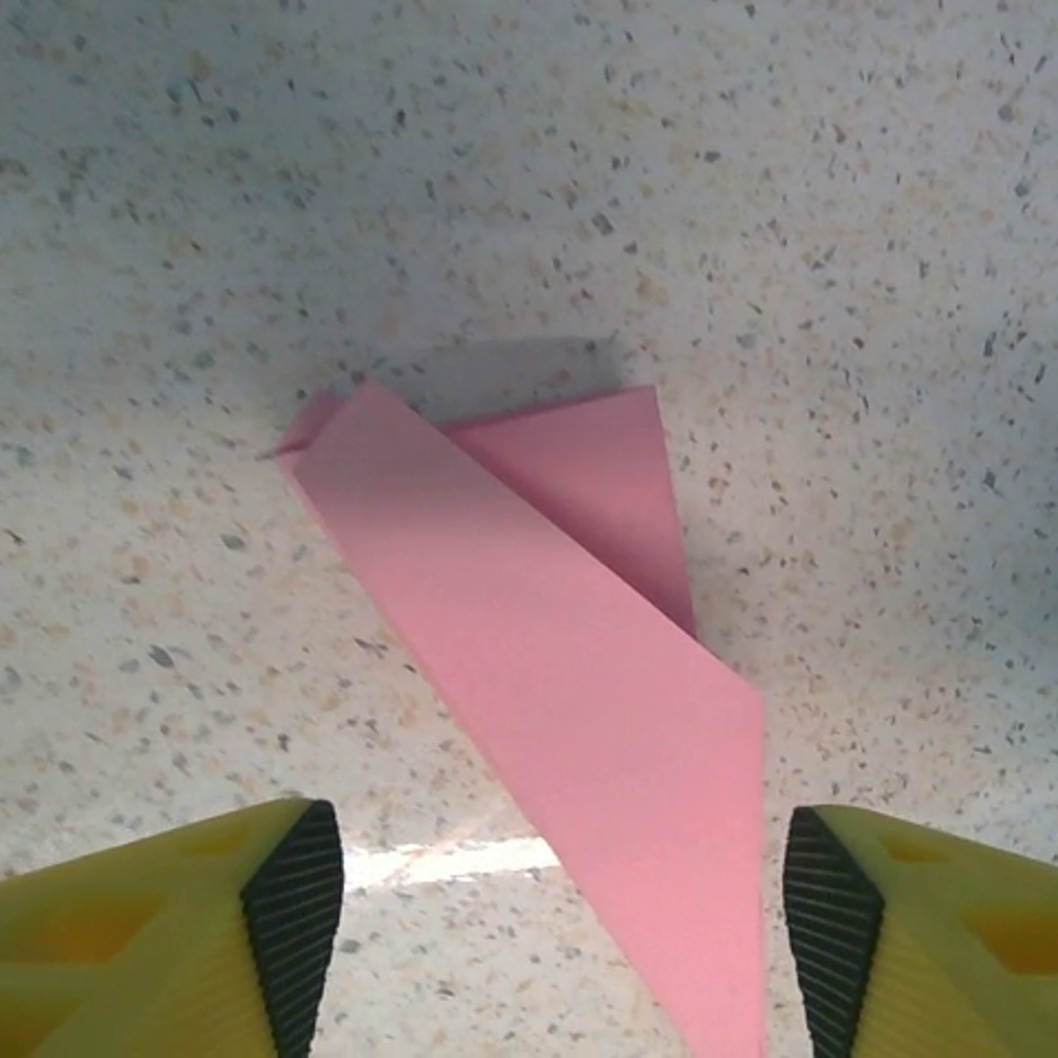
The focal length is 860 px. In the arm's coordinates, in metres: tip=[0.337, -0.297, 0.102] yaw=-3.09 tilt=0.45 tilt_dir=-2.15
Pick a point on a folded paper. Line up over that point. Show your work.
Folded paper: pixel (556, 662)
Going straight down, the gripper lands at: (460, 668)
Error right in the picture ≈ 0.017 m
Error up in the picture ≈ 0.000 m
Picture right, in the arm's axes = (cos(yaw), sin(yaw)) = (cos(-3.09), sin(-3.09)) = (-0.999, -0.052)
Picture up, in the arm's axes = (-sin(yaw), cos(yaw)) = (0.052, -0.999)
Move = error right * picture right + error up * picture up = 0.017 * (-0.999, -0.052) + 0.000 * (0.052, -0.999) = (-0.017, -0.001) m
Goal = tip + move = (0.337, -0.297) + (-0.017, -0.001) = (0.320, -0.298) m
Distance to move = sqrt((-0.017)^2 + (-0.001)^2) = 0.017 m
Lined up before the move (within 0.02 m)? 0.017 < 0.02, so yes
